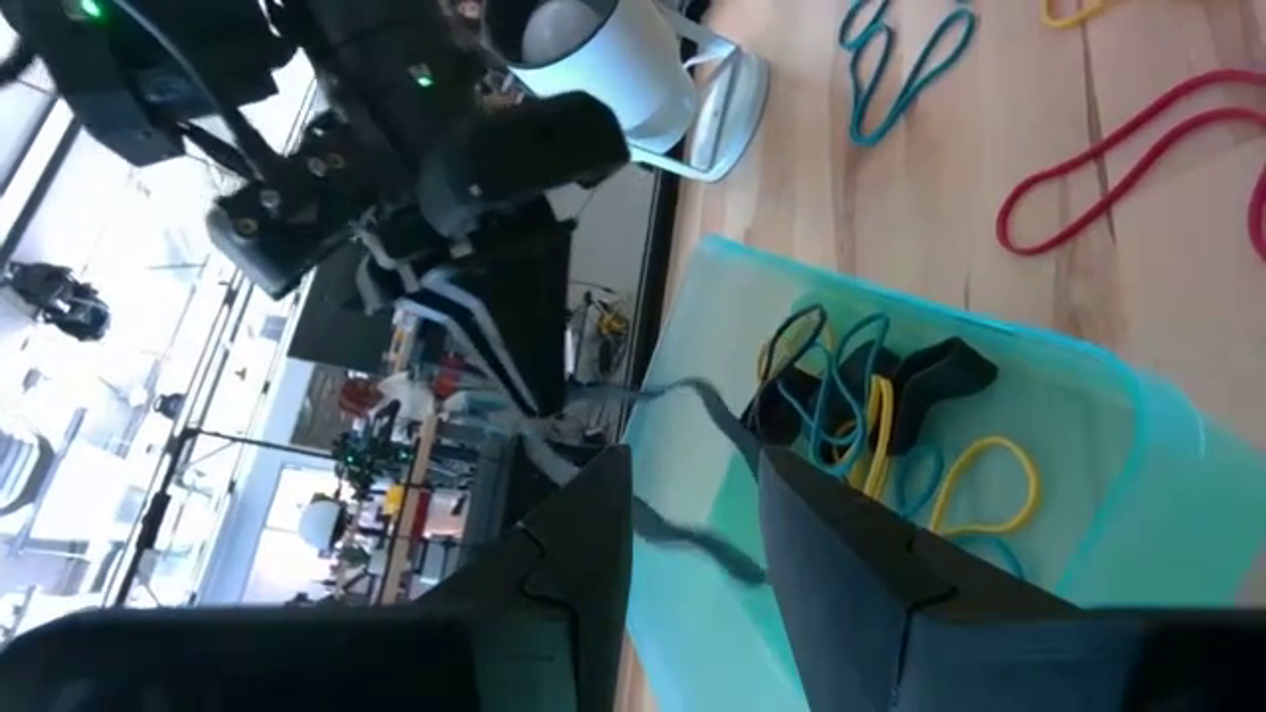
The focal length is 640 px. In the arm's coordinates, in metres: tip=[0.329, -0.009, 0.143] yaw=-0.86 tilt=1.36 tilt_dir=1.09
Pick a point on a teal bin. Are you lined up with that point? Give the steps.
Teal bin: at (1144, 533)
Where the gripper would land if lowered straight down: (1171, 638)
Offset right in the image ≈ 0.024 m, after correcting for the viewing angle (in raw pixels, the point is left of the landing spot)
Offset up in the image ≈ 0.003 m
Image right, in the arm's axes = (cos(yaw), sin(yaw)) = (cos(-0.86), sin(-0.86)) = (0.652, -0.758)
Image up, in the arm's axes = (-sin(yaw), cos(yaw)) = (0.758, 0.652)
Move = offset right × image right + offset up × image up = 0.024 × (0.652, -0.758) + 0.003 × (0.758, 0.652) = (0.018, -0.016) m
Goal = tip + move = (0.329, -0.009) + (0.018, -0.016) = (0.347, -0.025) m
Distance to move = √(0.018² + (-0.016)²) = 0.024 m
Lined up (within 0.02 m)? 0.024 ≥ 0.02, so no
